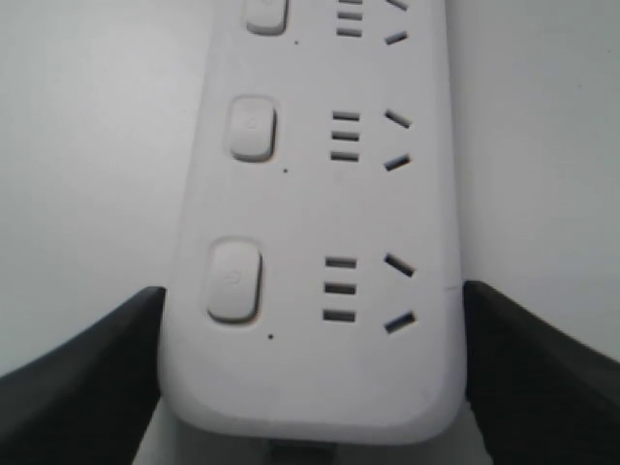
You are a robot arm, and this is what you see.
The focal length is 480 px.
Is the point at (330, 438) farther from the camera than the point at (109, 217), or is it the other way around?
Looks like the point at (109, 217).

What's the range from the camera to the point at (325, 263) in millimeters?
Roughly 114 mm from the viewpoint.

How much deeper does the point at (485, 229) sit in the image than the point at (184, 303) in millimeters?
Roughly 43 mm.

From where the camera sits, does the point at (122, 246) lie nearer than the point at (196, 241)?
No.

